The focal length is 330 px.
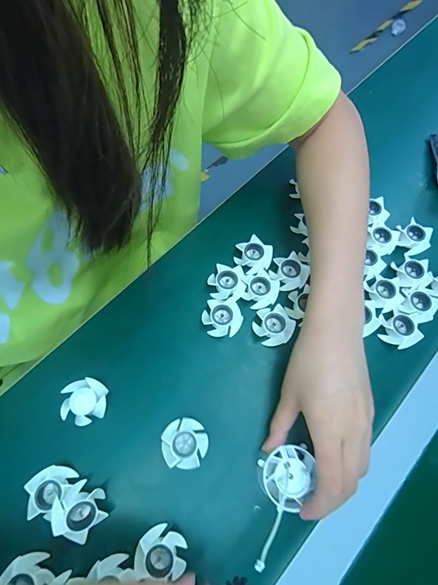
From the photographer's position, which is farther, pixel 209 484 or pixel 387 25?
pixel 387 25

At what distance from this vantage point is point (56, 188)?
0.806 ft

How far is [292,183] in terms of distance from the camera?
42.4cm

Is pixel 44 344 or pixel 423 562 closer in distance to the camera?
pixel 44 344

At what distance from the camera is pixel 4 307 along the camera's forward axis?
0.30 m

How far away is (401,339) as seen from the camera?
344 mm

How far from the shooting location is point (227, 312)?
35.3 cm

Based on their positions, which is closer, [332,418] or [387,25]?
[332,418]

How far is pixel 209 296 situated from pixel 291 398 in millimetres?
146

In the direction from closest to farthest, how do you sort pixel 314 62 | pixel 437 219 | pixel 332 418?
1. pixel 332 418
2. pixel 314 62
3. pixel 437 219

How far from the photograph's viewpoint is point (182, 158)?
31.6 centimetres

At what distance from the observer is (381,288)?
14.55 inches

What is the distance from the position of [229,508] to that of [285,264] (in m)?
0.25

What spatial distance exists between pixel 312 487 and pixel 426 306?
226 millimetres

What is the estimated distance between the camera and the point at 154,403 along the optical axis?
1.133 feet

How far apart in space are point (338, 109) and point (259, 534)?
408mm

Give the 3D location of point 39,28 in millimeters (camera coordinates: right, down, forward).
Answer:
(-90, -133, 167)

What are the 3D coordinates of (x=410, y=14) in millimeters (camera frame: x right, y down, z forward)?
(874, -1269, 1514)

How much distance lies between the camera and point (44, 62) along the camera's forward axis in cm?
17.6

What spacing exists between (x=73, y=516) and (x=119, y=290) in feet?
0.87

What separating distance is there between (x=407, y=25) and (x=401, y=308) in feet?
5.85

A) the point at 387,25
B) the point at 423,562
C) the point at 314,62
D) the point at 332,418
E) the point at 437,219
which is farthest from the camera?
the point at 387,25

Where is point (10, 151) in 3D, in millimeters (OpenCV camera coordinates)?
(-134, -91, 213)
